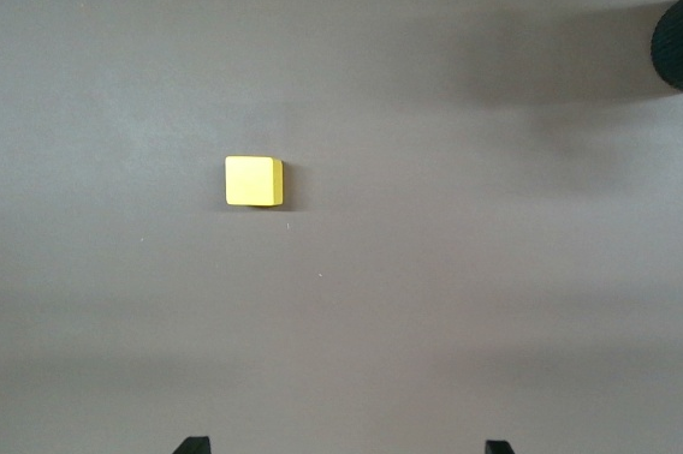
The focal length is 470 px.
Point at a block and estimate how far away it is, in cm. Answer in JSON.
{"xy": [253, 178], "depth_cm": 47.3}
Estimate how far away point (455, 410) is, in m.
0.583
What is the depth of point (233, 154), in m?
0.523
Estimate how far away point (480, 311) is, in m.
0.559
